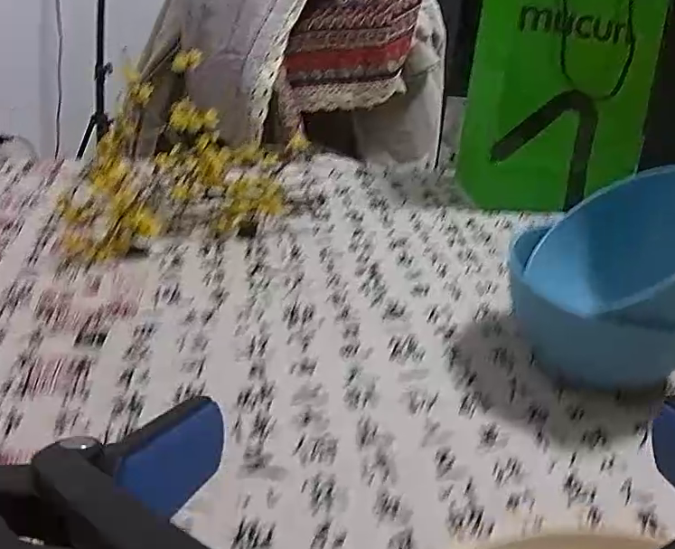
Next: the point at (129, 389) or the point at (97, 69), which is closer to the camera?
The point at (129, 389)

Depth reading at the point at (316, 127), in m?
1.327 m

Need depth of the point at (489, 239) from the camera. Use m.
0.637 m

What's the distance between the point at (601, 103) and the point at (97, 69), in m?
1.504 m

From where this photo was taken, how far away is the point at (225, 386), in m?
0.417 m

